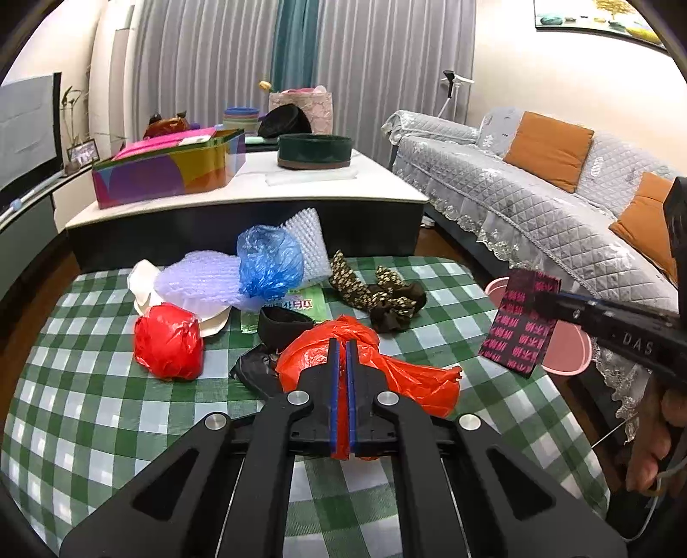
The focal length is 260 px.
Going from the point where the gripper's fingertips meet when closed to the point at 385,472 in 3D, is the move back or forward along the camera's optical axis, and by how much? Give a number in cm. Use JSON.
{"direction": "forward", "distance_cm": 3.0}

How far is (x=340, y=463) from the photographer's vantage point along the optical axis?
165 millimetres

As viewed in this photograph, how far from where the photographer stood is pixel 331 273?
0.313 meters

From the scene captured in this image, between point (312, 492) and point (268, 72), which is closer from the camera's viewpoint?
point (312, 492)

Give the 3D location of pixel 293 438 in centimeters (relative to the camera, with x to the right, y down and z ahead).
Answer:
(-1.4, 4.3, 6.2)

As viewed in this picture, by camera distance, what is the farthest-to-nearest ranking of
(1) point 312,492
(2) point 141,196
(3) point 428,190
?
(3) point 428,190 > (2) point 141,196 > (1) point 312,492

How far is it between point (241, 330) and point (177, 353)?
80 millimetres

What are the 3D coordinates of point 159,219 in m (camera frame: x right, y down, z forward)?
(-0.251, -0.082, 0.288)

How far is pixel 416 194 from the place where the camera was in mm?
374

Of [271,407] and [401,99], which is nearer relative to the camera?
[271,407]

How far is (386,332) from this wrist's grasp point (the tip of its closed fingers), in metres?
0.160

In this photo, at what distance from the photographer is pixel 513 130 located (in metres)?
1.269

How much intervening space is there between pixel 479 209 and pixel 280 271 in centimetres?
91.0

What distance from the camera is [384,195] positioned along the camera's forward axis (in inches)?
13.82

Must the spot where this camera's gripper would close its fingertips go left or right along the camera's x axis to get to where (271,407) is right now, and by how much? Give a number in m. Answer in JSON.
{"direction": "left", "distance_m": 0.021}

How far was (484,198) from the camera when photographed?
0.863 metres

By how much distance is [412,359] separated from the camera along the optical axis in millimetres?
254

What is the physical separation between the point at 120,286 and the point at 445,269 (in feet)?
1.665

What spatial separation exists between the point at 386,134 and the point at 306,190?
62.77 inches

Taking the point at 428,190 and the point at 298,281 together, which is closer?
the point at 298,281

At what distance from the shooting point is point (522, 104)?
4.042 ft

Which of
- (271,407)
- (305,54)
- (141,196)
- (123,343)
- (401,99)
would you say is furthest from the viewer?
(401,99)

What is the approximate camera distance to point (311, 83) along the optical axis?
162.3 cm

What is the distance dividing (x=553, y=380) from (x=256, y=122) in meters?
0.959

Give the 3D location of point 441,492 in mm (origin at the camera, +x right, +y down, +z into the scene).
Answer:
(20, 45, 39)

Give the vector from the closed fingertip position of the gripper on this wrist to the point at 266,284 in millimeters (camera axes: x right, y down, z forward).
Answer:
(-72, -30, 111)

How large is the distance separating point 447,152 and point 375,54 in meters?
1.310
